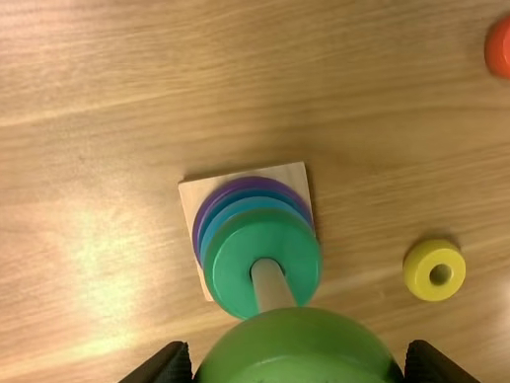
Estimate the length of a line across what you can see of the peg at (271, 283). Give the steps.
Physical size ≈ 1.4 cm
Opposite edges: (253, 288), (285, 280)
Size in the image = √((285 − 253)² + (288 − 280)²) = 33 px
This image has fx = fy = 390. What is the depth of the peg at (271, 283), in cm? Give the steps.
Depth = focal length × physical size ÷ size in the image = 390 × 1.4 ÷ 33 = 16.5 cm
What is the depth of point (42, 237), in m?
0.256
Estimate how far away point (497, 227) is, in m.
0.320
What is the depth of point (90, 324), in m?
0.276
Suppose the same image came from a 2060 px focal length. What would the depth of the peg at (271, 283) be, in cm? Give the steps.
Depth = focal length × physical size ÷ size in the image = 2060 × 1.4 ÷ 33 = 87.4 cm
